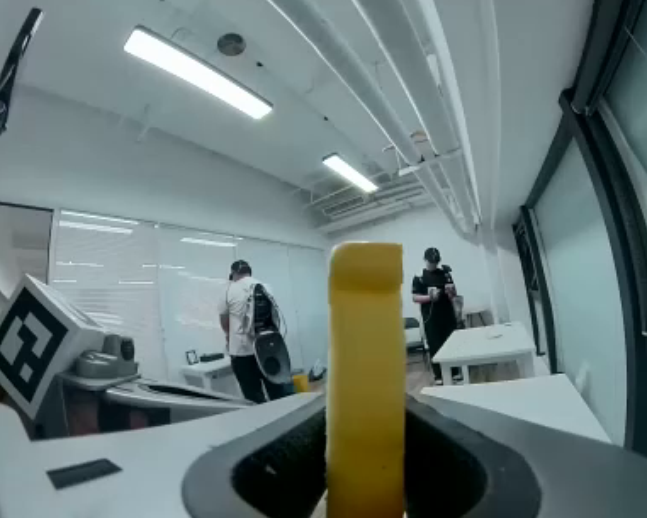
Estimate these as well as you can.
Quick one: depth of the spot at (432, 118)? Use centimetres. around 110 centimetres
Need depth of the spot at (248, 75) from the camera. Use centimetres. around 226 centimetres
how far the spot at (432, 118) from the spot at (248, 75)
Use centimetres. around 206 centimetres
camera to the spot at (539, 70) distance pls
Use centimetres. around 53 centimetres
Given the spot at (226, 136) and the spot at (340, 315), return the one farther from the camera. the spot at (226, 136)
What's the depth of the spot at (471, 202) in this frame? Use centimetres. around 242 centimetres
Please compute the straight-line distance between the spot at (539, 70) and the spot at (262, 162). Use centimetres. around 375 centimetres
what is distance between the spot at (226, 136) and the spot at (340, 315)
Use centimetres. around 369 centimetres
